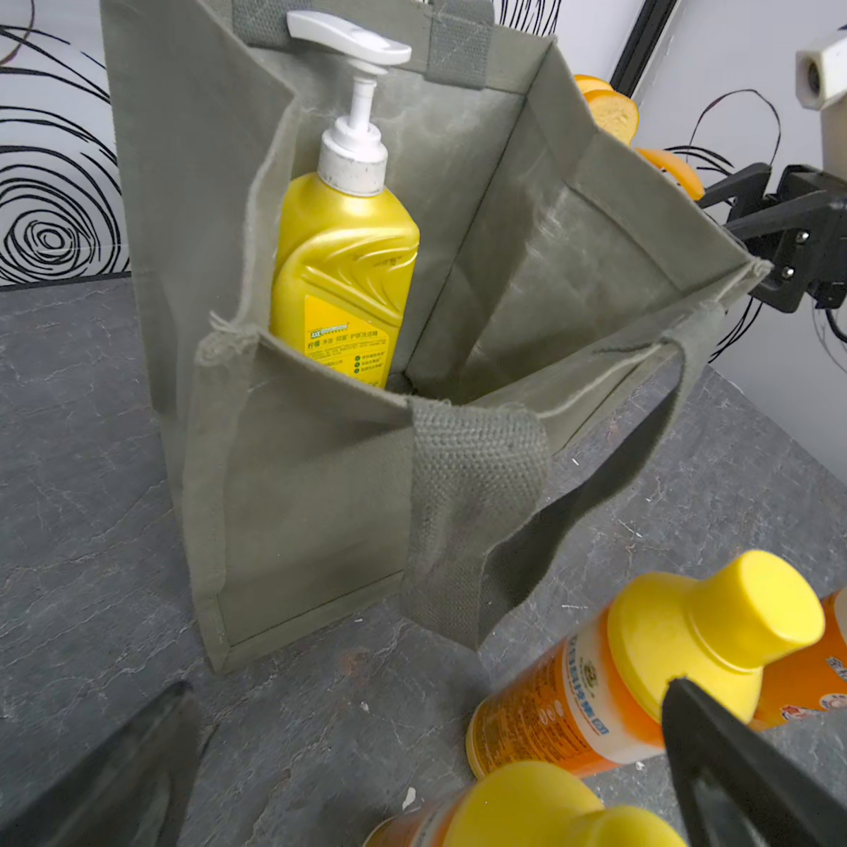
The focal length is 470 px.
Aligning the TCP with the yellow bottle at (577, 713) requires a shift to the right.
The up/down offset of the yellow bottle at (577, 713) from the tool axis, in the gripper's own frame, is 99 mm down.
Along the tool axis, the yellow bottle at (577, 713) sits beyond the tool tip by 63 mm.
